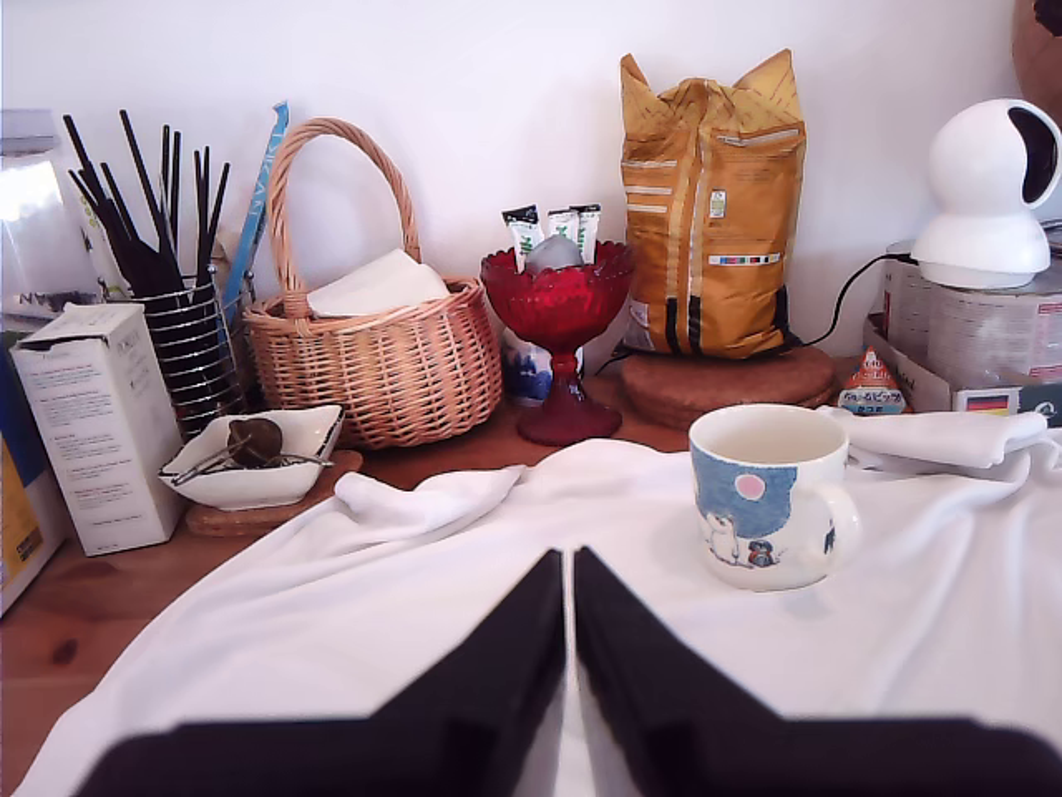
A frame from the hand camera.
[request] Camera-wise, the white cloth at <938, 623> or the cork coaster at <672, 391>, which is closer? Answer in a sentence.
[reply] Comparing the white cloth at <938, 623> and the cork coaster at <672, 391>, the smaller distance from the camera belongs to the white cloth.
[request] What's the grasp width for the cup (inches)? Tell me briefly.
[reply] The breadth of the cup is about 2.8 in.
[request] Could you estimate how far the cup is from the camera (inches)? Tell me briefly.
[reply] The depth of the cup is 14.8 in.
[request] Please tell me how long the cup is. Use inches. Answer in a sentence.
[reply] The actual length of the cup is close to 4.2 in.
